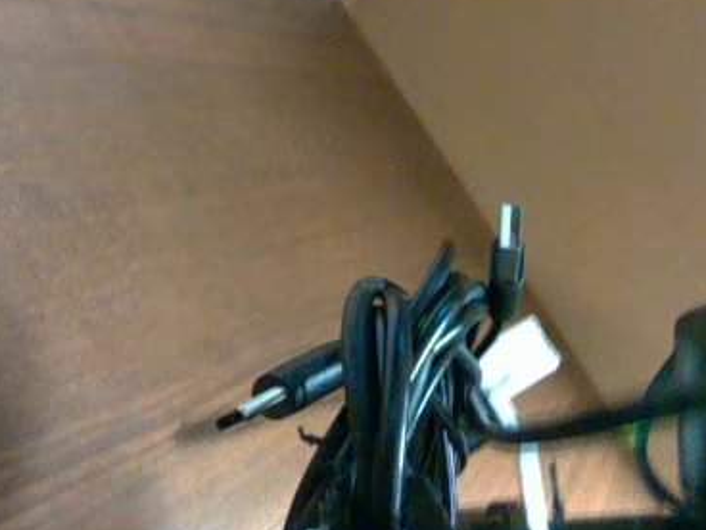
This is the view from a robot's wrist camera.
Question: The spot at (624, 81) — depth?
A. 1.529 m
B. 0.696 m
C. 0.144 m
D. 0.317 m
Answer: B

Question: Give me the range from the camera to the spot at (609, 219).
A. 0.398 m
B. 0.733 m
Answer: B

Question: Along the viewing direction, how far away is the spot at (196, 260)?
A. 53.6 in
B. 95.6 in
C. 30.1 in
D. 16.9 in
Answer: D

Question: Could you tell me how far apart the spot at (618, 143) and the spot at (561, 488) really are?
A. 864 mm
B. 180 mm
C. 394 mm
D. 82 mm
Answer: C

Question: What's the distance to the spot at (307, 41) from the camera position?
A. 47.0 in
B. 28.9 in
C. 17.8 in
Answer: B

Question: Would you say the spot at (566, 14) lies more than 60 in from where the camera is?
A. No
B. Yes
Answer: A

